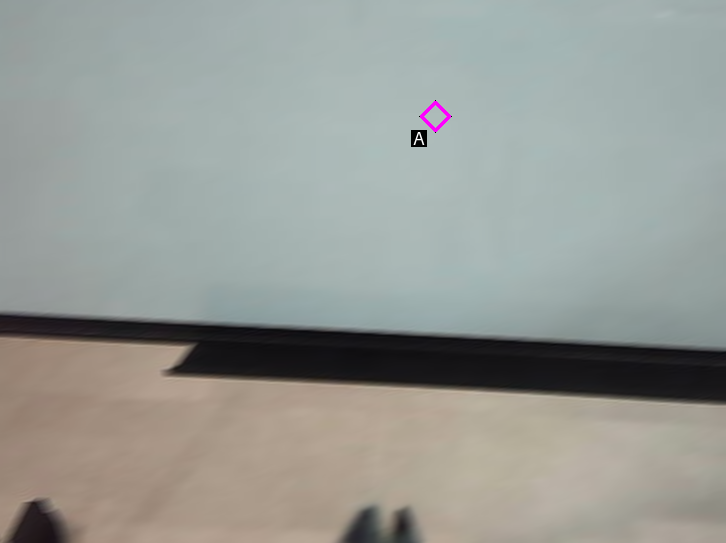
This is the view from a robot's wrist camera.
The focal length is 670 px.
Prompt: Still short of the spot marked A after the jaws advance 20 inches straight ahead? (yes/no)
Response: No.

